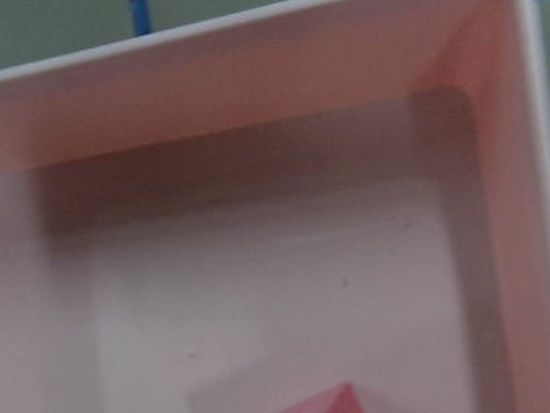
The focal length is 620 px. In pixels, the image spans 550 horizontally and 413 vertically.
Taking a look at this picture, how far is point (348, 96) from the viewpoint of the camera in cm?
29.4

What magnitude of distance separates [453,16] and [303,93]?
0.264 ft

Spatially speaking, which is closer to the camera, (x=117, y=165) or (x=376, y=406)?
(x=376, y=406)

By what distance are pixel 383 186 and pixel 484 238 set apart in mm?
52

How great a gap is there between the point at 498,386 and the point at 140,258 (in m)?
0.185

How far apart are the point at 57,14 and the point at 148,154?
10.1 cm

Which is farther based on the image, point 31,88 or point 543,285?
point 31,88

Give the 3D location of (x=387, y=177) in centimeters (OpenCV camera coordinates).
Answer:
(5.4, -1.4, 29.8)

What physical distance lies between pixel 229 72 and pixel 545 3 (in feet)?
0.506

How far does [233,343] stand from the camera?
309 mm

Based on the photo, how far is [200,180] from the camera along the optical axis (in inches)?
12.67

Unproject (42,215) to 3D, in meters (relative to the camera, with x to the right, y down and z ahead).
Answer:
(-0.127, 0.005, 0.342)

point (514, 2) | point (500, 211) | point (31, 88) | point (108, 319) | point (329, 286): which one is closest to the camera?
point (514, 2)

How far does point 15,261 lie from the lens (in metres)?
0.344

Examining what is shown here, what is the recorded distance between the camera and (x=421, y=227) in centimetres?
29.2

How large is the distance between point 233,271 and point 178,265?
3.0cm

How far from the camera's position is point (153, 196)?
327mm

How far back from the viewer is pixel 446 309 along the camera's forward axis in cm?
28.5

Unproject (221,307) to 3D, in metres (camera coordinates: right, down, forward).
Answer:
(-0.027, 0.051, 0.312)

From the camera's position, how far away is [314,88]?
28.1cm

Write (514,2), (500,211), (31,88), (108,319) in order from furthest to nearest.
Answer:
1. (108,319)
2. (500,211)
3. (31,88)
4. (514,2)

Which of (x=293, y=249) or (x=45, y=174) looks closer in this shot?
(x=293, y=249)

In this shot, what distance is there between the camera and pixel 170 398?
314mm
